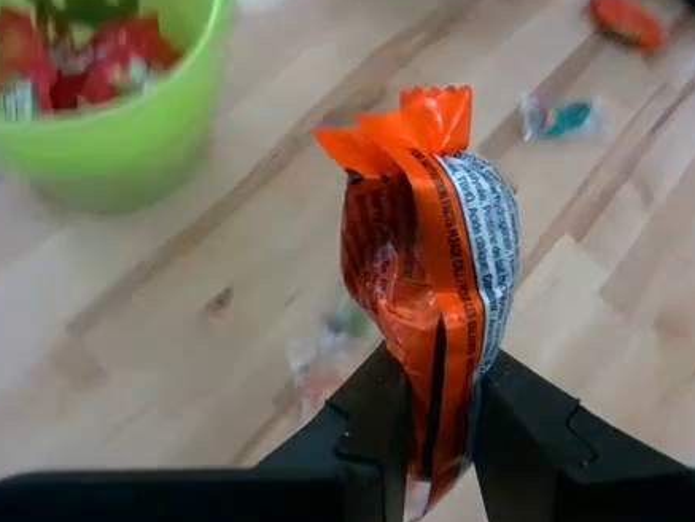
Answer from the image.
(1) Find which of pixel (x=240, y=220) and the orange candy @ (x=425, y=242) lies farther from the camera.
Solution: Farther: pixel (x=240, y=220)
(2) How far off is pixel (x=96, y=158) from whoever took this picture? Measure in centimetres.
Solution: Close to 22.6 cm.
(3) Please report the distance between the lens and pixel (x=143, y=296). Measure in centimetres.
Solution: Roughly 29.9 cm.
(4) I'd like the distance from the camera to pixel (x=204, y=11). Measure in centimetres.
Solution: 26.8 cm.
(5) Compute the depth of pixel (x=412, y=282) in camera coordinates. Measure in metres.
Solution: Maybe 0.086 m.
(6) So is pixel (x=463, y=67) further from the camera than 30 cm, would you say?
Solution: Yes
